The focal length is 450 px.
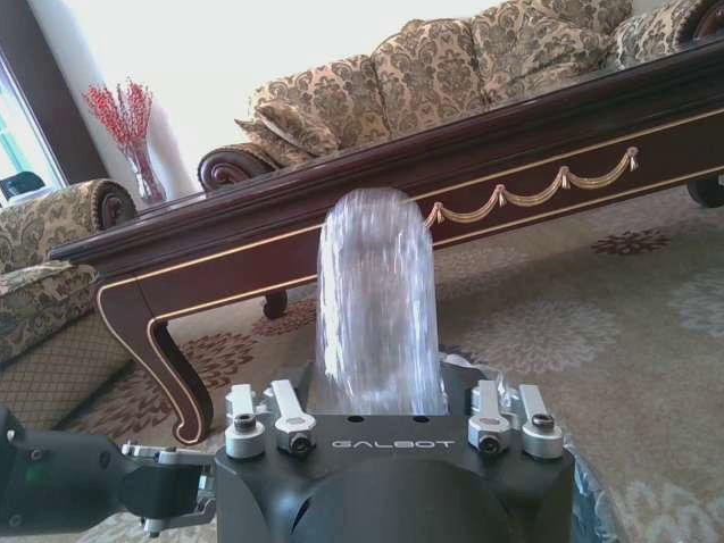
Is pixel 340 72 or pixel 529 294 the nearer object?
pixel 529 294

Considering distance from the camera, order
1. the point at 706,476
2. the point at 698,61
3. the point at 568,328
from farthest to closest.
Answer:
the point at 568,328
the point at 698,61
the point at 706,476

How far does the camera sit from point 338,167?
29.91 inches

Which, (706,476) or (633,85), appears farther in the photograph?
(633,85)

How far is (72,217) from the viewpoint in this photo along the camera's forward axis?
1503mm

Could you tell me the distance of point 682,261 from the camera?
113.5 cm

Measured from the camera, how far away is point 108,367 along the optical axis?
1441 mm

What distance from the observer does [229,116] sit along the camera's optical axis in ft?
9.123

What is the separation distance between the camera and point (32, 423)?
3.724 feet

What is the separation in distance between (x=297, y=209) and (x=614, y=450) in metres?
0.638

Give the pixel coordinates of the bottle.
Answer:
(379,294)

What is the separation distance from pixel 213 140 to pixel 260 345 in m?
1.868

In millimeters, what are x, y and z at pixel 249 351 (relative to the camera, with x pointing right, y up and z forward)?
(-364, -259, 1433)

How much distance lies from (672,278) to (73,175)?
9.832 ft

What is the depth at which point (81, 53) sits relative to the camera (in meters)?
2.732

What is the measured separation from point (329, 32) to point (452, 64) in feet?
2.584

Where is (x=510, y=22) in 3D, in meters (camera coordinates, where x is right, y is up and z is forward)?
(0.740, 1.242, 2.216)

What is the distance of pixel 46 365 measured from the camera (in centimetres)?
121.4
